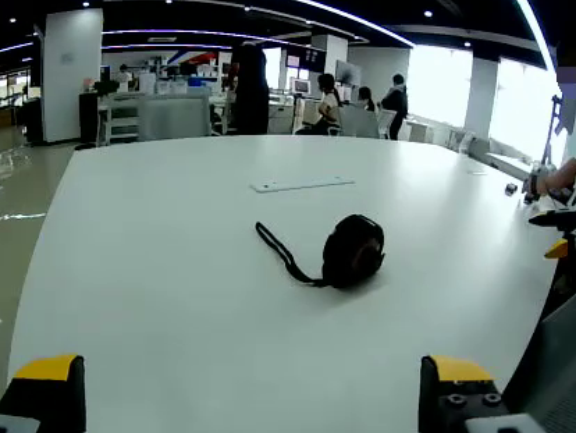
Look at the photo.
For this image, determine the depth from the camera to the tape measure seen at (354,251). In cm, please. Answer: 35.2cm
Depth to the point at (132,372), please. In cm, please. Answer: 21.2cm
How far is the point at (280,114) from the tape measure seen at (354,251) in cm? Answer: 352.6cm
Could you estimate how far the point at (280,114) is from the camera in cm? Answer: 361.0cm
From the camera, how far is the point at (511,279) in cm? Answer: 43.1cm
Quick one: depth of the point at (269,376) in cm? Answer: 23.9cm
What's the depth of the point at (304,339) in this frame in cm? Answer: 28.7cm
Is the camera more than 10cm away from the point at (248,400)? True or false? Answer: True
